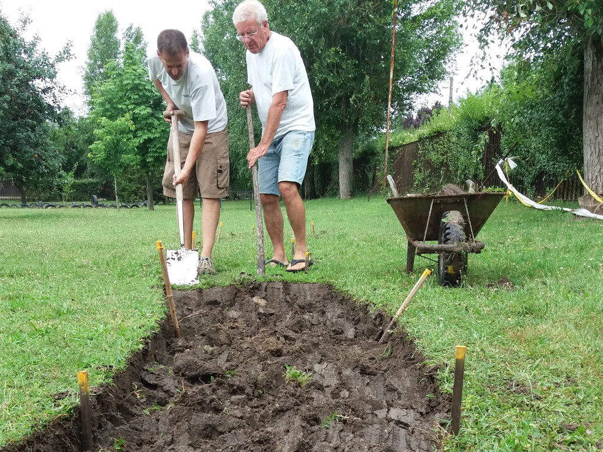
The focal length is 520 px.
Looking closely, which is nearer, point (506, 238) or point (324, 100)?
point (506, 238)

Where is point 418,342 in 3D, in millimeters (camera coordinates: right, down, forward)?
(615, 612, 2768)

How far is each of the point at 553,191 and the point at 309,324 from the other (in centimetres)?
987

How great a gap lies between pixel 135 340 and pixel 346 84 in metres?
15.3

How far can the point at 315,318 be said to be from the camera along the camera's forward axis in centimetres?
377

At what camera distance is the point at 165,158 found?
20888 millimetres

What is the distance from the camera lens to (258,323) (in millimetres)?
3594

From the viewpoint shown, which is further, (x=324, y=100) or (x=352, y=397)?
(x=324, y=100)

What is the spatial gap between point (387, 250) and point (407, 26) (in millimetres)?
13259

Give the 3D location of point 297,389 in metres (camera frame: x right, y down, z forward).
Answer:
(-0.02, 0.78, 2.50)

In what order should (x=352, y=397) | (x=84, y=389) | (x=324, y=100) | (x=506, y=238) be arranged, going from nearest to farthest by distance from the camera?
(x=84, y=389), (x=352, y=397), (x=506, y=238), (x=324, y=100)

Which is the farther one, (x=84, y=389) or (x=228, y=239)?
(x=228, y=239)

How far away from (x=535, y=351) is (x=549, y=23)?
6.51 m

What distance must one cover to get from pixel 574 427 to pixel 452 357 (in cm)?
68

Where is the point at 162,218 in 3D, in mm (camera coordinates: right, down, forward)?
(-3805, -200, 14103)

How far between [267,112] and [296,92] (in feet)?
1.04

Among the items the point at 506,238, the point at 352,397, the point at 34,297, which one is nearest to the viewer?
the point at 352,397

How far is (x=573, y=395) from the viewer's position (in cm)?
216

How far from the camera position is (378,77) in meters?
17.2

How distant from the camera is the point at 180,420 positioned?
227cm

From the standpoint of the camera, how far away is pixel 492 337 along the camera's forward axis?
2804 millimetres

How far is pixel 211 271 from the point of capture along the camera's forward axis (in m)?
4.67

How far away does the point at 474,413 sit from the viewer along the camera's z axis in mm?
2032
